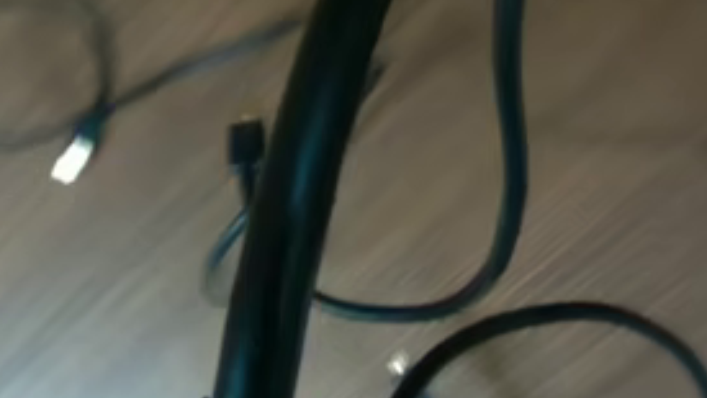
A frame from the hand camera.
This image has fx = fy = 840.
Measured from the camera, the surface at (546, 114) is 39.6 centimetres away.
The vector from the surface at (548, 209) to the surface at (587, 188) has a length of 1.9 centimetres.
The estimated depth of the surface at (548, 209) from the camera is 39.2 centimetres.
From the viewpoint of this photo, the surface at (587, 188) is 38.8 centimetres away.
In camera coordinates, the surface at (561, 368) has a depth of 38.5 centimetres.
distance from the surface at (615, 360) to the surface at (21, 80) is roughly 36.7 centimetres
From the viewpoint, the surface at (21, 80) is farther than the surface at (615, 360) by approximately 11.8 centimetres.
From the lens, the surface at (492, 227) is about 39.9 centimetres away.
